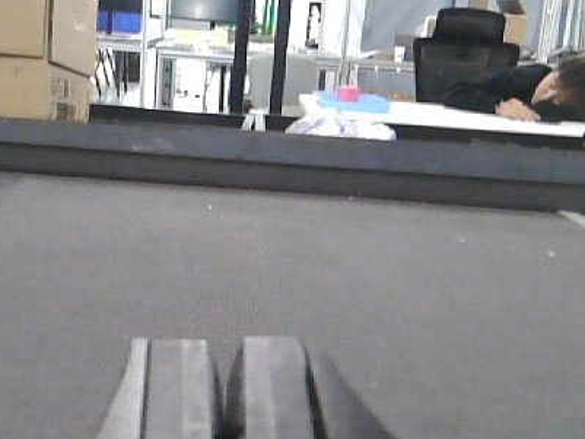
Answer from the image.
Prompt: Which is the more distant of the person at column 552, row 88 and the dark rail at column 223, row 161?
Response: person

Prompt: Tell me the distance from the viewpoint to the spot at column 12, row 123. In metres, please.
Response: 0.953

Prompt: What's the 3D distance the spot at column 44, row 372 to the spot at column 245, row 413 (metres)?
Response: 0.412

Prompt: For this image, is the spot at column 245, row 413 less than 0.2 meters away from the camera?
Response: Yes.

Prompt: Which is further into the scene, the spot at column 502, row 352 or the spot at column 83, row 234?
Response: spot at column 83, row 234

Prompt: From where this photo was taken, how far away is the spot at column 277, row 191 (metres)?
Response: 0.995

Prompt: Can you measure the dark rail at column 223, row 161 to the person at column 552, row 88 (metres)?
Response: 1.760

